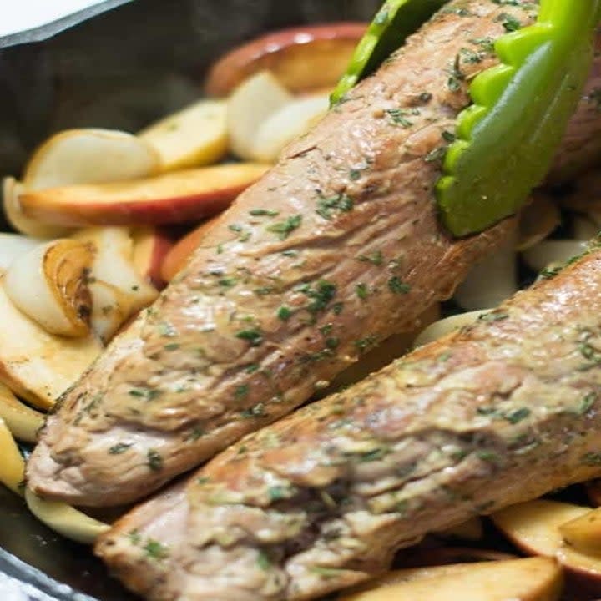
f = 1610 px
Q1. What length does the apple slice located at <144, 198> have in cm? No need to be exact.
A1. 7

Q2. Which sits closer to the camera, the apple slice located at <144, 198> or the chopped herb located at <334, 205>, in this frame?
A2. chopped herb

